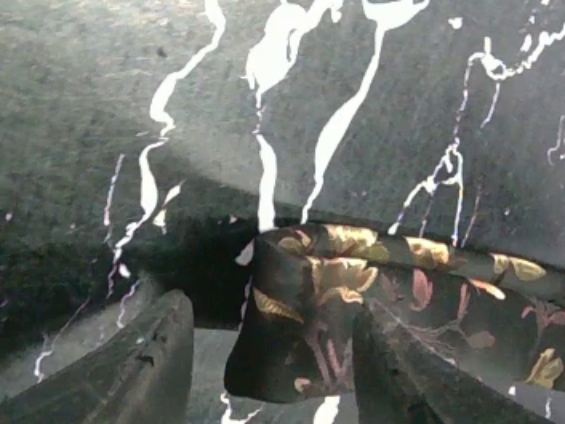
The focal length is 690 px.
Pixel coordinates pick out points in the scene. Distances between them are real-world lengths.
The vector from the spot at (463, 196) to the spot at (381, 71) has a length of 5.6 centimetres.
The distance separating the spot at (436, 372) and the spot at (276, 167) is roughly 8.0 centimetres.
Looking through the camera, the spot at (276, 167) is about 16.7 centimetres away.
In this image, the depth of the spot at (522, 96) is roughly 21.2 centimetres.
